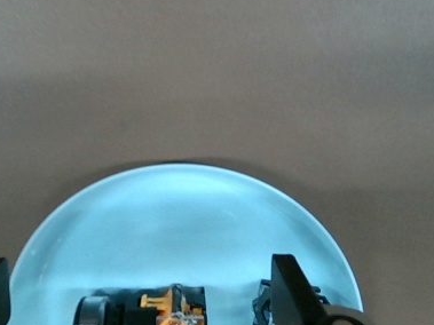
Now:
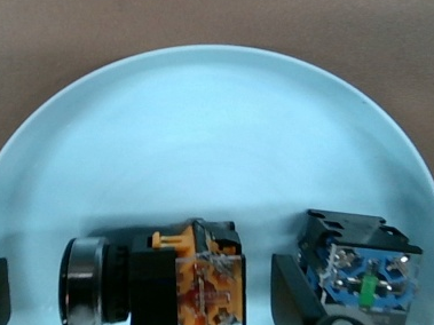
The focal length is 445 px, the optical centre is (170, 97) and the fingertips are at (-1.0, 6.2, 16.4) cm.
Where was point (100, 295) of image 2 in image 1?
out of view
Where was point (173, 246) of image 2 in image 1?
[156, 306]
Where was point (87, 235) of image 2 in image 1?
[94, 293]
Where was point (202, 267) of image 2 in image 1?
[175, 323]
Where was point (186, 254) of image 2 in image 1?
[164, 313]
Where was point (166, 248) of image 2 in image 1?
[150, 308]
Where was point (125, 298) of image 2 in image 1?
out of view
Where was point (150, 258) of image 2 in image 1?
[138, 315]
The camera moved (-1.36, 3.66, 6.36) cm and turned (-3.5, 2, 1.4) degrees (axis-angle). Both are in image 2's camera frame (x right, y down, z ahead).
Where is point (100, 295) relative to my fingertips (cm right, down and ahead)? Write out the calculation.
Same point in image 1: out of view, so can't triangulate
Depth by eye ≈ 15.6 cm
Right of the camera = (x - centre x) · depth / focal length = (100 - 170) · 15.6 / 445 = -2.5 cm
Down from the camera = (y - centre y) · depth / focal length = (295 - 97) · 15.6 / 445 = 6.9 cm
Offset = (right, down, depth) - fingertips = (-2.5, 6.9, 15.6) - (-1.0, 6.2, 16.4) = (-1.5, 0.7, -0.8) cm
Would the fingertips close on that exact spot? yes
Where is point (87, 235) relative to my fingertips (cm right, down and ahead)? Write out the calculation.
Same point in image 1: (94, 293)
Lens distortion: small, but the parallax is too slight for a reliable depth
Depth by eye ≈ 18.2 cm
Right of the camera = (x - centre x) · depth / focal length = (87 - 170) · 18.2 / 445 = -3.4 cm
Down from the camera = (y - centre y) · depth / focal length = (235 - 97) · 18.2 / 445 = 5.6 cm
Offset = (right, down, depth) - fingertips = (-3.4, 5.6, 18.2) - (-1.0, 6.2, 16.4) = (-2.4, -0.6, 1.8) cm
Would the fingertips close on that exact spot? no
